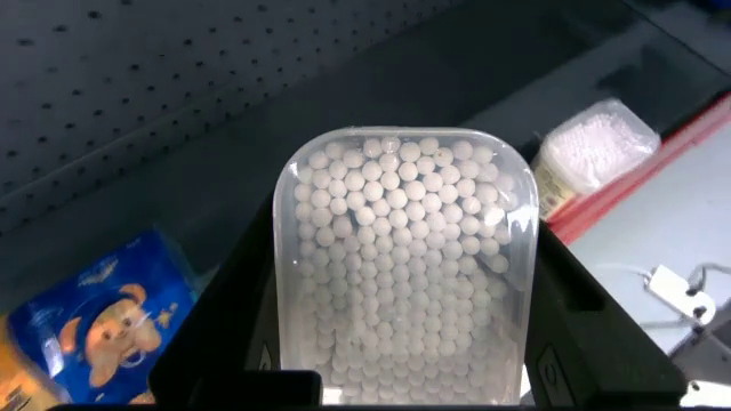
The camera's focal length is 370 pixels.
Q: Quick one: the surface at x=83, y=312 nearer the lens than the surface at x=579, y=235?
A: Yep.
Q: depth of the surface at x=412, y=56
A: 46.8 cm.
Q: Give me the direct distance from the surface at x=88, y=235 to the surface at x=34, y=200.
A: 6.2 cm.
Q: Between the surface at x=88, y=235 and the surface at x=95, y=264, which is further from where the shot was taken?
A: The surface at x=88, y=235.
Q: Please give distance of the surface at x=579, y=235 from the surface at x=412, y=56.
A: 28.8 cm.
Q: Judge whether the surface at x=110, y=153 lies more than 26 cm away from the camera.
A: Yep.
